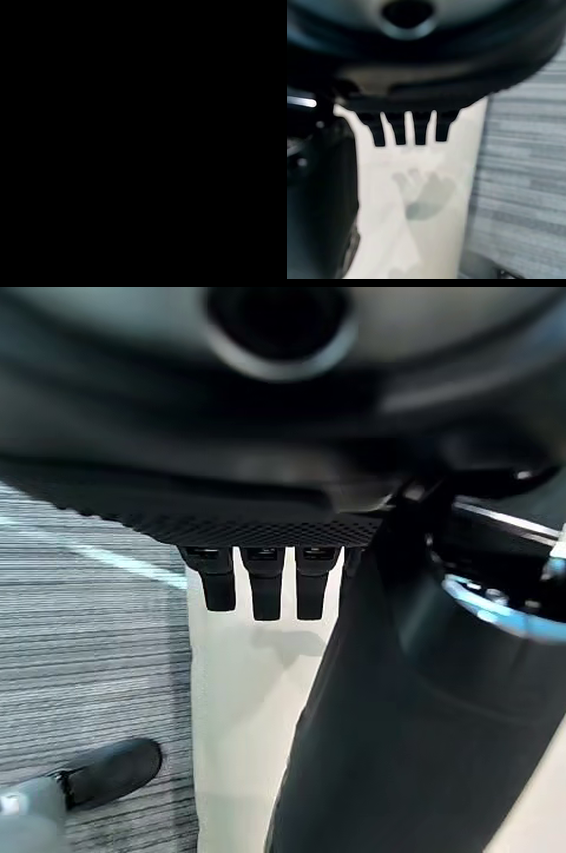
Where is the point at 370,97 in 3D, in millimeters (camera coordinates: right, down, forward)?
(-20, -15, 63)

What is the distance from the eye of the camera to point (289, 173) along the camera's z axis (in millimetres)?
57

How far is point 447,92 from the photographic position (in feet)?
0.207

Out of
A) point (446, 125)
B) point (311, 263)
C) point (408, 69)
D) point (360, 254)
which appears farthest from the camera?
point (360, 254)

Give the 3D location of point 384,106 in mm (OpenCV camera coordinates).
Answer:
(-17, -13, 69)

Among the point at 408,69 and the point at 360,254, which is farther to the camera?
the point at 360,254

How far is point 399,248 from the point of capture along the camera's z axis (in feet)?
0.652

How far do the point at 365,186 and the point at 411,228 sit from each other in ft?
0.289

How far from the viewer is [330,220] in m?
0.073

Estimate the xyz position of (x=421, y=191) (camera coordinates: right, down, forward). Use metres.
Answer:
(-0.007, 0.068, 0.226)

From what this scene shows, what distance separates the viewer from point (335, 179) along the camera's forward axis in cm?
7.2

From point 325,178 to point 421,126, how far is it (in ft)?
0.212

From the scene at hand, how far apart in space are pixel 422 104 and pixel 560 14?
4.6cm

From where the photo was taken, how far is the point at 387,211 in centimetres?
22.2

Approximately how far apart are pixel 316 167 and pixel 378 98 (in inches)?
1.35

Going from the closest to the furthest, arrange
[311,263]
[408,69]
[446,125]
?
1. [408,69]
2. [311,263]
3. [446,125]

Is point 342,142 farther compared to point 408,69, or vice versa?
point 342,142

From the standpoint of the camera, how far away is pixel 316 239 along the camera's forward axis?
0.230 ft

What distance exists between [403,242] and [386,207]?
0.156 ft

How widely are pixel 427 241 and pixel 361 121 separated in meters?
0.163

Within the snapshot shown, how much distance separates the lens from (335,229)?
3.00 inches

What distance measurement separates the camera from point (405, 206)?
8.68 inches

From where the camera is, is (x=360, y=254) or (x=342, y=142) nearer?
(x=342, y=142)
